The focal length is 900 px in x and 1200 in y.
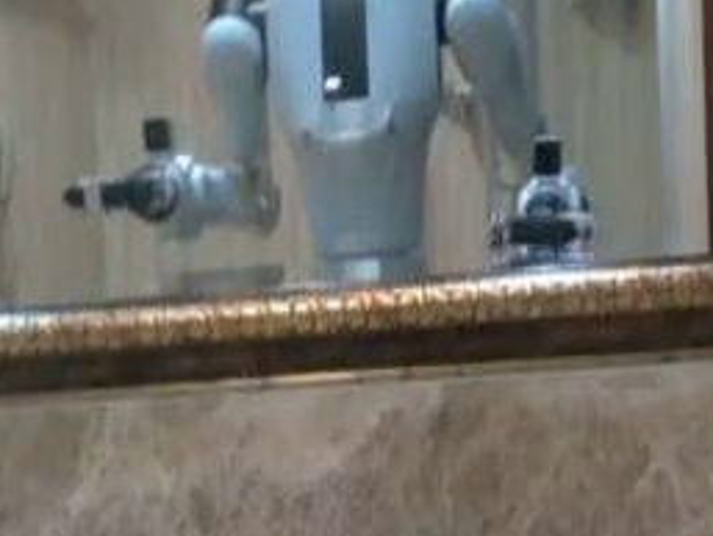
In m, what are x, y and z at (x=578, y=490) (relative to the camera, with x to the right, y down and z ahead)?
(0.164, 0.124, 0.651)

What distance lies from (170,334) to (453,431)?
0.710 ft

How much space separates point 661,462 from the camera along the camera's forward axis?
63.7 cm

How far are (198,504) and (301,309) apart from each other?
0.470 ft

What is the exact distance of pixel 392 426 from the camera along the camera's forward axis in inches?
26.64

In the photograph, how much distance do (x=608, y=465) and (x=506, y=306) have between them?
118 mm

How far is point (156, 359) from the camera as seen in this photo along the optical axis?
0.70 metres

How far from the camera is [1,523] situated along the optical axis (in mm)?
745

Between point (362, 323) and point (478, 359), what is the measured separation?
0.287ft

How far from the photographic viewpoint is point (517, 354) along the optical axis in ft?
2.15

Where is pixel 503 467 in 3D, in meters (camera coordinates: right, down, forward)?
(0.110, 0.112, 0.662)

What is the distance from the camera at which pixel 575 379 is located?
0.65 metres

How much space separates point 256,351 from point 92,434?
140 millimetres

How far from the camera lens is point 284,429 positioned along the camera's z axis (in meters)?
0.69

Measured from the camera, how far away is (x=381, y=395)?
677mm

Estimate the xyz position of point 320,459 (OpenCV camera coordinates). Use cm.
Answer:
(-2.5, 10.9, 69.0)

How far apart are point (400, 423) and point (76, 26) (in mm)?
296

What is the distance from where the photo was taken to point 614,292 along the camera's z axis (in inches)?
24.46
